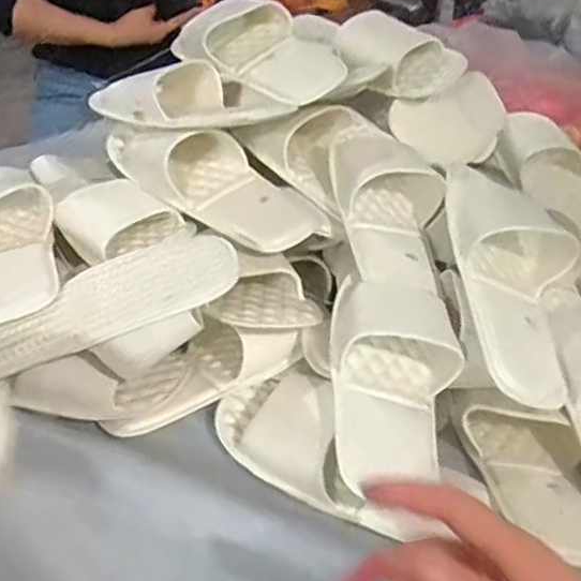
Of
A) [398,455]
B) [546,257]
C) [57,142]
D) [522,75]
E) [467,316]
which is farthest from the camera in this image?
[57,142]

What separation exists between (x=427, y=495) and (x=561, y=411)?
0.844 ft

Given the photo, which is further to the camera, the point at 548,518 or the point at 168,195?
the point at 168,195

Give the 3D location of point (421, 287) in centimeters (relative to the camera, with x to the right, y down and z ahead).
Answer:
(11.5, -0.2, 59.3)

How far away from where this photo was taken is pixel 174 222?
637mm

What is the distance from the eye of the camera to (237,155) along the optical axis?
67.7 centimetres

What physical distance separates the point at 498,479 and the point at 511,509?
0.027 m

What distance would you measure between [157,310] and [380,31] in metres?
0.500

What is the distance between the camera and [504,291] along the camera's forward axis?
1.936 feet

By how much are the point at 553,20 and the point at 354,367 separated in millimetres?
1139

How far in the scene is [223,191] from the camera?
64.9 cm

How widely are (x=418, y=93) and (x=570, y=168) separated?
0.254 meters

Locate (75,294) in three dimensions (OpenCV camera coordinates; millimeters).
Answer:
(-173, 3, 544)

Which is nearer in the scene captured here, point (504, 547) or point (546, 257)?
point (504, 547)

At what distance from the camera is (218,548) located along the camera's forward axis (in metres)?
0.465

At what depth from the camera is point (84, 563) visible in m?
0.454

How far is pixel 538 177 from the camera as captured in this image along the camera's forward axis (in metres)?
0.870

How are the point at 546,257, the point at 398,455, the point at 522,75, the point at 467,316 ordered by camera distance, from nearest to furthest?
the point at 398,455
the point at 467,316
the point at 546,257
the point at 522,75

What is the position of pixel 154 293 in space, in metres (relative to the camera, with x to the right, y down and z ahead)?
(-0.104, 0.002, 0.520)

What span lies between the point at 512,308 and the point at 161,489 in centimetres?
32.6

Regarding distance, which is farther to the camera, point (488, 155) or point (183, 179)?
point (488, 155)

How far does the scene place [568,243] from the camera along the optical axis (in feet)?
1.988

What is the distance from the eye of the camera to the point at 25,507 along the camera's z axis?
1.569 feet
